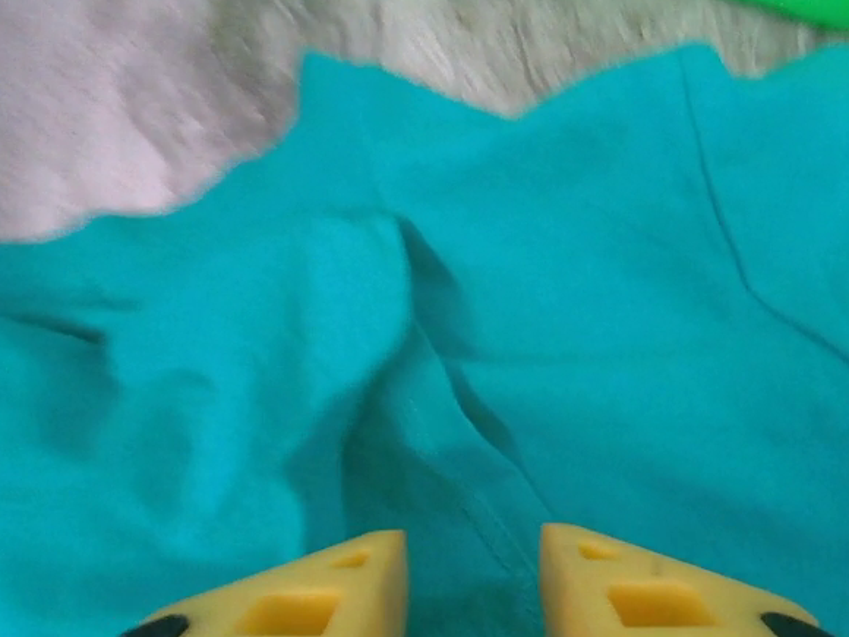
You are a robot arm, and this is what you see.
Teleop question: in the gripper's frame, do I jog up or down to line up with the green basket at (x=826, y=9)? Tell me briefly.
Shift up.
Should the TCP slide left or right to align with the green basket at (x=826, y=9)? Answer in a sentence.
Compared with the jaws, the green basket at (x=826, y=9) is off to the right.
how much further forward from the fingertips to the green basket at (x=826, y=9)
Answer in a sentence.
For the fingertips to be even with the green basket at (x=826, y=9), the arm must advance 16.9 cm.
